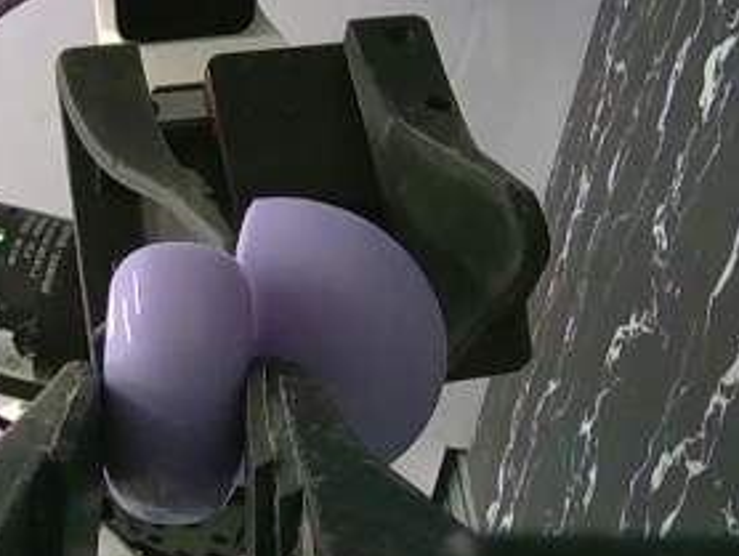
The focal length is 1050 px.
In this image, the depth of point (163, 254) is roughly 5 inches.
From where the picture was taken, point (73, 262) is about 13 inches away.
In this image, point (466, 384) is behind point (615, 267) by roughly 11 inches.
Seen from the camera, point (49, 333) lies at a depth of 13 inches.
